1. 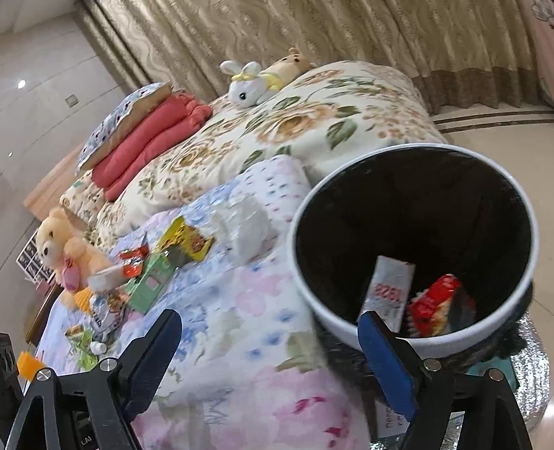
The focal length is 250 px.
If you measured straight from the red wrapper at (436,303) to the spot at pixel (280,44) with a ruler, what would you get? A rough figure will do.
~1.55 meters
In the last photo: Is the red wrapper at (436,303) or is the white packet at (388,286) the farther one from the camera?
the white packet
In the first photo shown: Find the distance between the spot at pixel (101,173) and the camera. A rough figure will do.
~0.92 meters
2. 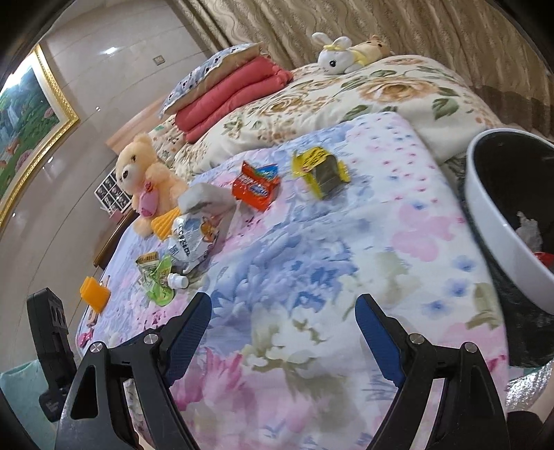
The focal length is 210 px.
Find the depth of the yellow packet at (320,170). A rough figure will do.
~0.20 meters
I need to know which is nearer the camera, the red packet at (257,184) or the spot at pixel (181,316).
the spot at pixel (181,316)
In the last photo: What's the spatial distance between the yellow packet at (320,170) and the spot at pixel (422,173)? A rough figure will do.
~0.11 meters
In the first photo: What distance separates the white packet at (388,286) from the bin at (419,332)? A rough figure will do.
~0.07 meters
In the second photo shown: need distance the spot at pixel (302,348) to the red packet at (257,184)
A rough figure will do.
~0.21 meters
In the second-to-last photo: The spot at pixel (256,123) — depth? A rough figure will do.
~0.57 meters
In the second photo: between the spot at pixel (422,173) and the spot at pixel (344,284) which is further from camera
the spot at pixel (422,173)
